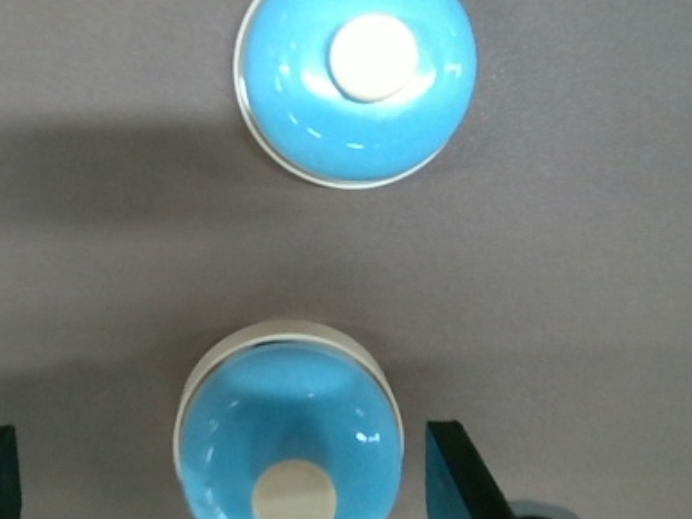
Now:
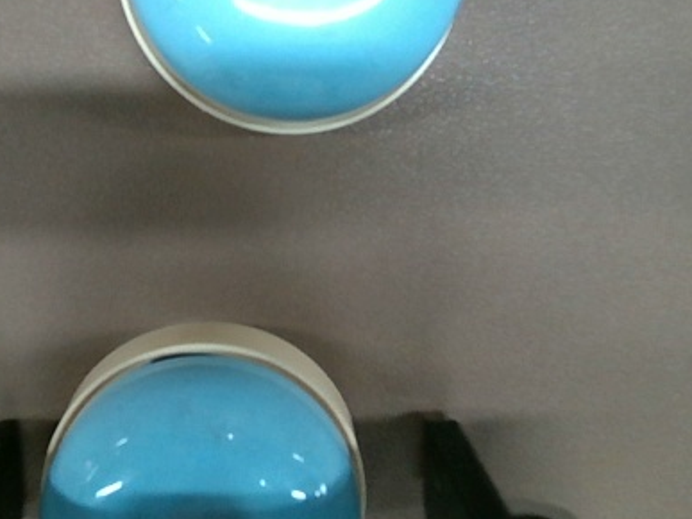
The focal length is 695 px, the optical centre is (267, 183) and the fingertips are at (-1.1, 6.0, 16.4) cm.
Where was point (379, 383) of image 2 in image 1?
[412, 364]
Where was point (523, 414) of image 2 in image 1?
[514, 388]
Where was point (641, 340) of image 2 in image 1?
[601, 335]
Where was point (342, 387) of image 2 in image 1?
[385, 368]
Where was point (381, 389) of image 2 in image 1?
[413, 368]
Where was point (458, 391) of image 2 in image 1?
[468, 371]
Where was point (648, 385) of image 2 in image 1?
[606, 367]
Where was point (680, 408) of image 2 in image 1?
[630, 385]
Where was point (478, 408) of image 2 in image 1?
[481, 384]
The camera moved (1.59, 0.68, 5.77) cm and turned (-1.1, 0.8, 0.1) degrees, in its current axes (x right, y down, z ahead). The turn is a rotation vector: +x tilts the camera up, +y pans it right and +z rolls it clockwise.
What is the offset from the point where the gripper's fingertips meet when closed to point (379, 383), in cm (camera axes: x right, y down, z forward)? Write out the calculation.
Match in image 1: (412, 364)
Lens distortion: small
Corrected for the turn = (412, 364) rotated by (1.1, -0.8, -0.1) degrees = (402, 349)
Parallax in y = 349 - 383 = -34 px
Pixels from centre = 349 - 183 = 166 px
Depth = (focal length * move down - pixels from centre * move ahead) / parallax = (695 * 0.68 - 166 * 5.77) / (-34) = (472.6 - 957.82) / (-34) = -485.22 / (-34) = 14.3 cm
Right of the camera = (x - centre x) * depth / focal length = (379 - 267) * 14.3 / 695 = 2.3 cm
Down from the camera = (y - centre y) * depth / focal length = (383 - 183) * 14.3 / 695 = 4.1 cm
Offset = (right, down, depth) - fingertips = (2.3, 4.1, 14.3) - (-1.1, 6.0, 16.4) = (3.4, -1.9, -2.1) cm
Would the fingertips close on that exact spot? no
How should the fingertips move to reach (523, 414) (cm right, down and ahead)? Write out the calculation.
Match in image 1: (514, 388)
Lens distortion: small
Corrected for the turn = (514, 388) rotated by (1.1, -0.8, -0.1) degrees = (502, 372)
Parallax in y = 372 - 414 = -42 px
Pixels from centre = 372 - 183 = 189 px
Depth = (focal length * move down - pixels from centre * move ahead) / parallax = (695 * 0.68 - 189 * 5.77) / (-42) = (472.6 - 1090.53) / (-42) = -617.93 / (-42) = 14.7 cm
Right of the camera = (x - centre x) * depth / focal length = (523 - 267) * 14.7 / 695 = 5.4 cm
Down from the camera = (y - centre y) * depth / focal length = (414 - 183) * 14.7 / 695 = 4.9 cm
Offset = (right, down, depth) - fingertips = (5.4, 4.9, 14.7) - (-1.1, 6.0, 16.4) = (6.5, -1.1, -1.7) cm
Would the fingertips close on that exact spot? no
